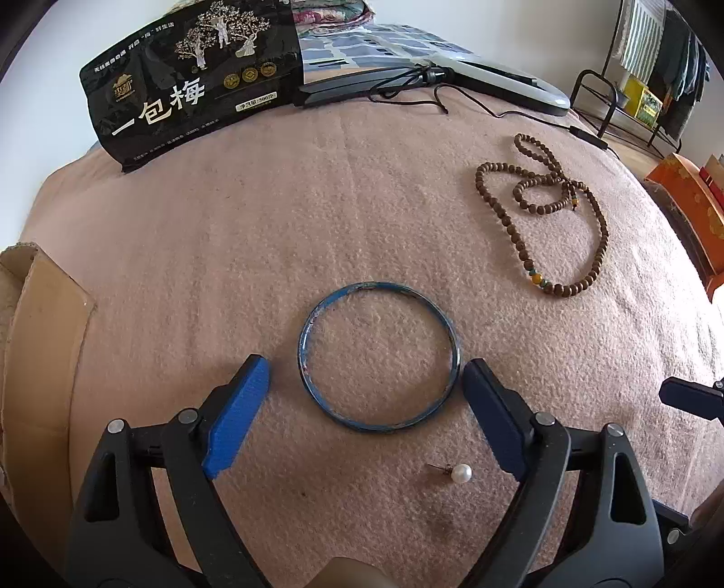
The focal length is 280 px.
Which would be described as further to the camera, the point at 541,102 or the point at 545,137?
the point at 541,102

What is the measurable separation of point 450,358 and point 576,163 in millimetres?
269

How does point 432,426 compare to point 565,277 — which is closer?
point 432,426

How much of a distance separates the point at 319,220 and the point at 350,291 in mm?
51

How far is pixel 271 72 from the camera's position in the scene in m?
0.214

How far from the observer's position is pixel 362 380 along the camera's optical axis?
111 millimetres

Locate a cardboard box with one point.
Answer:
(40, 343)

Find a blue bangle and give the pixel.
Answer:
(378, 357)

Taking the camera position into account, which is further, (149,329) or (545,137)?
(545,137)

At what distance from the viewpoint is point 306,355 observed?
11.6cm

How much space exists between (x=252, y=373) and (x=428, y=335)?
76mm

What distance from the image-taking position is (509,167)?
0.619 ft

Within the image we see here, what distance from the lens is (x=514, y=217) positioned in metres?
0.160

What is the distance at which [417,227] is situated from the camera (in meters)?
0.154

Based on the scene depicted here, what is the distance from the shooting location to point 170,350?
114 mm

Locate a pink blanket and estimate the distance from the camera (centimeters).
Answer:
(226, 271), 13.9 centimeters

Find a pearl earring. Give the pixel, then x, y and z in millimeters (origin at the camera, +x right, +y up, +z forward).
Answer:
(461, 474), at (38, -74, 85)

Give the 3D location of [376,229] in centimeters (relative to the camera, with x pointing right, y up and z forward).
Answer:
(0.7, 3.1, 15.3)

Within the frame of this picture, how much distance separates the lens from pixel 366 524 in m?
0.078

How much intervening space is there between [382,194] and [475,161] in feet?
0.301

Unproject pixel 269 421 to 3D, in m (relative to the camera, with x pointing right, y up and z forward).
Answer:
(-0.039, -0.057, 0.100)
